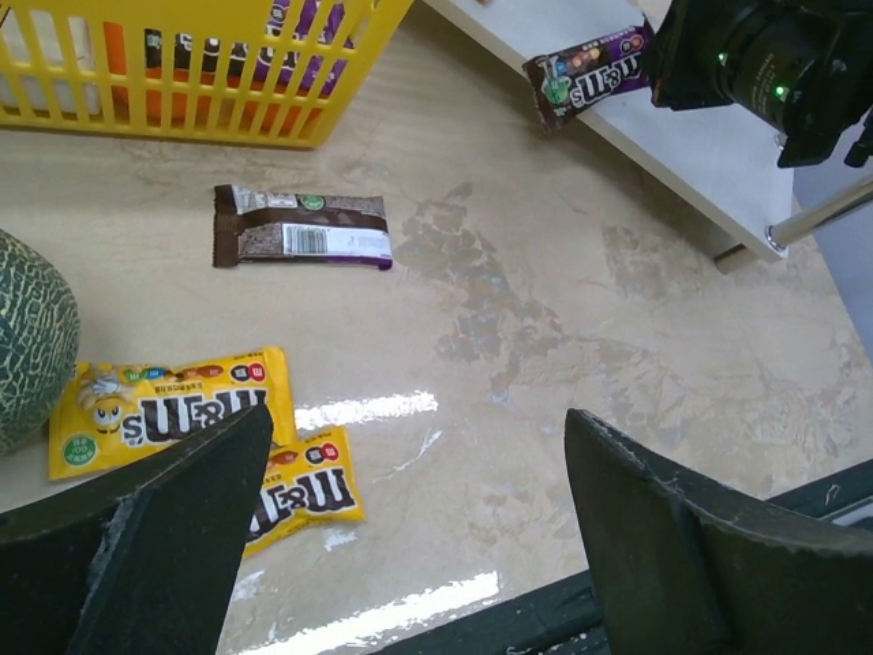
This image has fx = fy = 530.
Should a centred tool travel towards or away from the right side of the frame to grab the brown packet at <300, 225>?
away from
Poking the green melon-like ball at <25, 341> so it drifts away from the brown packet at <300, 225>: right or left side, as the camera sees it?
right
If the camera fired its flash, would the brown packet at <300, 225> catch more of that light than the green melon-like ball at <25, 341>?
no
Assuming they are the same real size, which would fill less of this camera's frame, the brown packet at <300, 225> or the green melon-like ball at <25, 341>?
the brown packet
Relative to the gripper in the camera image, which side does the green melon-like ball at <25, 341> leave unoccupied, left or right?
right
